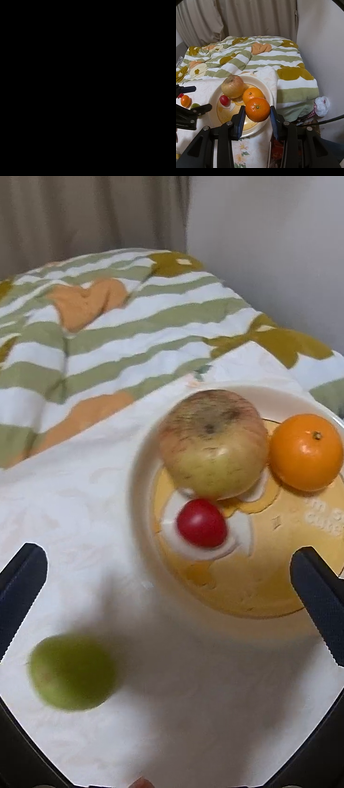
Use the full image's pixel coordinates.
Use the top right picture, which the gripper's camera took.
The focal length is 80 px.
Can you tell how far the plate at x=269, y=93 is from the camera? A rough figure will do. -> 9 inches
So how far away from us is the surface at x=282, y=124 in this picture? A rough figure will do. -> 3 inches
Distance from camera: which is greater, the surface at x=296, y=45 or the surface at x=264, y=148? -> the surface at x=296, y=45
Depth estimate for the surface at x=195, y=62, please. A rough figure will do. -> 29 inches
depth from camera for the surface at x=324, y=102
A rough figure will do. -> 18 inches
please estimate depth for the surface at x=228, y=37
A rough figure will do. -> 41 inches
